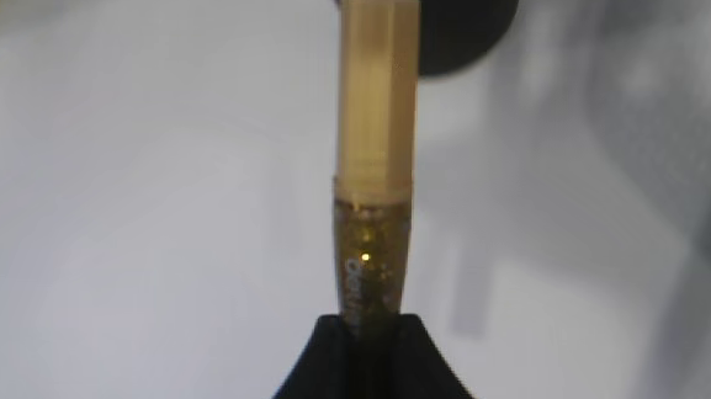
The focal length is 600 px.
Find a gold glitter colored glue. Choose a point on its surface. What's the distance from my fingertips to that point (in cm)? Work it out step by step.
Where the fingertips would meet: at (364, 332), depth ≈ 12.1 cm
Gold glitter colored glue: at (381, 25), depth ≈ 9.1 cm
Ahead = object depth − fingertip depth = 9.1 − 12.1 = -3.0 cm
Right of the fingertips ≈ 0.3 cm
Down from the fingertips ≈ -5.3 cm
Total distance = √(ahead² + right² + down²) = √((-3.0)² + 0.3² + (-5.3)²) = 6.1 cm
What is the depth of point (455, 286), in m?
0.255
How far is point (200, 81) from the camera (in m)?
0.293
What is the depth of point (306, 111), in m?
0.279
